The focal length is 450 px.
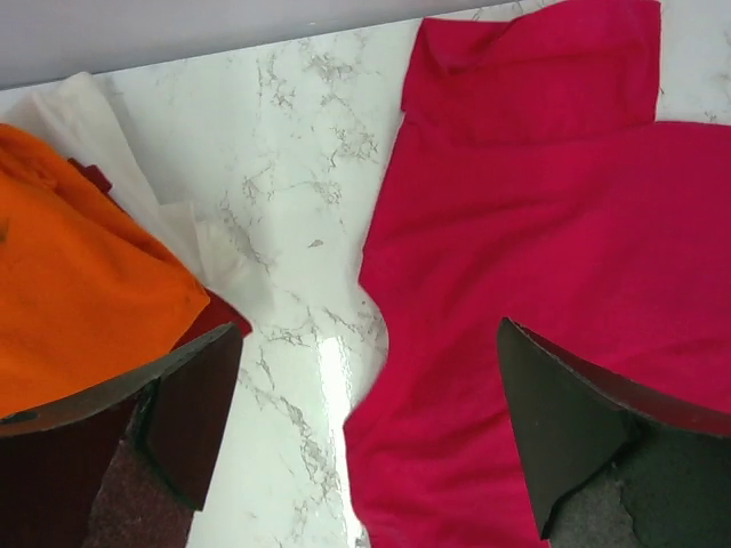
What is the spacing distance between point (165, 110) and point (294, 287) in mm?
182

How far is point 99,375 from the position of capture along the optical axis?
244 mm

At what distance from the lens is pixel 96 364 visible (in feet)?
0.799

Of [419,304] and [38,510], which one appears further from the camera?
[419,304]

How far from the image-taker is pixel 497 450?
1.154ft

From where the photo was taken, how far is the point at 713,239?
0.346 metres

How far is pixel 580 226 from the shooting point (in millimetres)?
349

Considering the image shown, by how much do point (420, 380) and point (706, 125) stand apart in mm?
302

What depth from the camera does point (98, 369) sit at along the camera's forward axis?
244 mm

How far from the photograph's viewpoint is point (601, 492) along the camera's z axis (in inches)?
3.22

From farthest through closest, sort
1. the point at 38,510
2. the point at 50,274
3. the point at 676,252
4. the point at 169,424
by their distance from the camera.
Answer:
the point at 676,252 > the point at 50,274 > the point at 169,424 > the point at 38,510

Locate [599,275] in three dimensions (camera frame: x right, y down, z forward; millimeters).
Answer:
(178, 0, 350)

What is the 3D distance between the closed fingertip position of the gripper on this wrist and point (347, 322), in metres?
0.217

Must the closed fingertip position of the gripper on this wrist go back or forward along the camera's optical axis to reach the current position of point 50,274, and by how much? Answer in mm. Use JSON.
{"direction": "forward", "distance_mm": 89}

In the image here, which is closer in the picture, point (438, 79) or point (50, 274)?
point (50, 274)

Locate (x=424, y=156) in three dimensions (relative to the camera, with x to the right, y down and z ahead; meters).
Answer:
(0.041, -0.094, 0.354)

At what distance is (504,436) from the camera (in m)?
0.351

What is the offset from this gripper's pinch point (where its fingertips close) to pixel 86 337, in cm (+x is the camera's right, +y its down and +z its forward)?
(-15.4, 1.5, 9.2)

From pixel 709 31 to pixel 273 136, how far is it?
355 millimetres

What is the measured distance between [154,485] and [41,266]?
20.4cm

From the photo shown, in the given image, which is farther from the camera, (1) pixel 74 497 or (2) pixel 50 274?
(2) pixel 50 274

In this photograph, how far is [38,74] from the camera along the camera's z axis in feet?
1.225

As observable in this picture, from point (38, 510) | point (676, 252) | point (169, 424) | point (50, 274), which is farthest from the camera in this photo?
point (676, 252)

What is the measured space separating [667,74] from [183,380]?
41.5 cm

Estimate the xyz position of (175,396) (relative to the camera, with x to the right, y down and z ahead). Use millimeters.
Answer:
(-44, 27, 99)

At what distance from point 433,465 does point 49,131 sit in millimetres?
379

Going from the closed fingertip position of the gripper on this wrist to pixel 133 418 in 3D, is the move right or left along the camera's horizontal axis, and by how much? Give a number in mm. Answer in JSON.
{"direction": "left", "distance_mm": 42}
